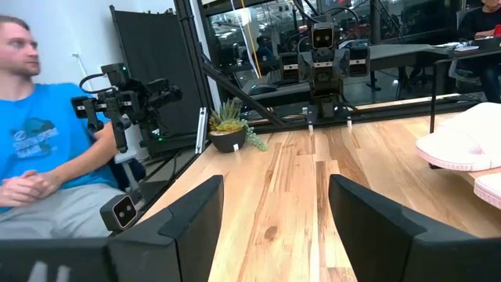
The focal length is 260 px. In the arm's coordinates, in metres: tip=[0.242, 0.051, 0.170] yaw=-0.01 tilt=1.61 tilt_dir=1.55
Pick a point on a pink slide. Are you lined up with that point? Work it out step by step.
Pink slide: at (462, 148)
Spot straight below the gripper: below the picture
Gap right in the picture ≈ 0.267 m
Gap up in the picture ≈ 0.239 m
Picture right, in the arm's axes = (cos(yaw), sin(yaw)) = (cos(-0.01), sin(-0.01)) = (1.000, -0.010)
Picture up, in the arm's axes = (-sin(yaw), cos(yaw)) = (0.010, 1.000)
Move = gap right × picture right + gap up × picture up = 0.267 × (1.000, -0.010) + 0.239 × (0.010, 1.000) = (0.269, 0.236) m
Target = tip + move = (0.242, 0.051) + (0.269, 0.236) = (0.511, 0.287) m
Distance to move = √(0.269² + 0.236²) = 0.358 m
Lined up (within 0.02 m)? 0.358 ≥ 0.02, so no
